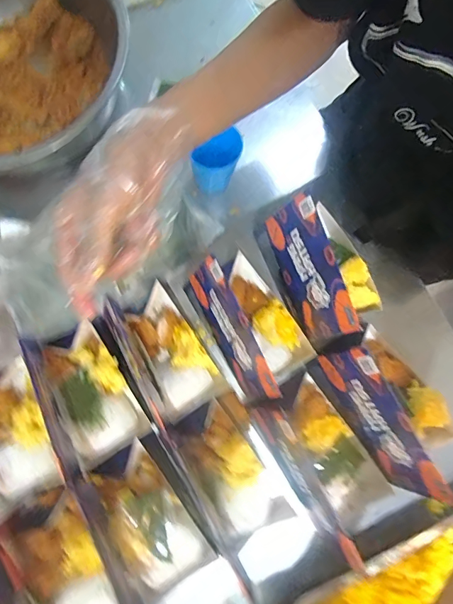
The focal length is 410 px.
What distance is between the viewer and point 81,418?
21.97 inches

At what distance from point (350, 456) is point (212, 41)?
69.6 centimetres

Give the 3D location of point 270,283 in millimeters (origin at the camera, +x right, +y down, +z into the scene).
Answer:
(65, -32, 637)

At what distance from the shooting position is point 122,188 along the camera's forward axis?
0.961 ft

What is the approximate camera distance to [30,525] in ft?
1.742

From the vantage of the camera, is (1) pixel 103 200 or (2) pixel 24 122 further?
(2) pixel 24 122

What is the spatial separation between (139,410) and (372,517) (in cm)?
34.4

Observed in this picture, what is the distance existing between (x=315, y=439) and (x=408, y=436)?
5.27 inches

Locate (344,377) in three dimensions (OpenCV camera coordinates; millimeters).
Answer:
(144, 89, 539)

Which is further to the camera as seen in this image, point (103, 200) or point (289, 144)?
point (289, 144)

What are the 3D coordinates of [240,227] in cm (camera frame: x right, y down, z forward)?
(2.1, -12.2, 64.7)

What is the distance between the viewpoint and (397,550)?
1.851 feet

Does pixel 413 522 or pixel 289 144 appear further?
pixel 289 144

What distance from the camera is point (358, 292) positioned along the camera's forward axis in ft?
1.955

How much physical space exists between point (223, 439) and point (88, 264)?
0.350m

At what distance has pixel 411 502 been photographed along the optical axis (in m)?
0.612

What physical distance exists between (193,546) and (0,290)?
41.1cm

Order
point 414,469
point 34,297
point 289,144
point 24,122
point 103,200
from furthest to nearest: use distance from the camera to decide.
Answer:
1. point 289,144
2. point 24,122
3. point 34,297
4. point 414,469
5. point 103,200

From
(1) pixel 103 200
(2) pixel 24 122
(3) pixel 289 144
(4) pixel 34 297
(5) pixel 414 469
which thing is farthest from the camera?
(3) pixel 289 144

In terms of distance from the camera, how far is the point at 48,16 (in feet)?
1.930

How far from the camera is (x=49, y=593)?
522 millimetres

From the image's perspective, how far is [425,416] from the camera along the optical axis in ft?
1.892

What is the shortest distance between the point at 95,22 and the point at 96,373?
21.71 inches
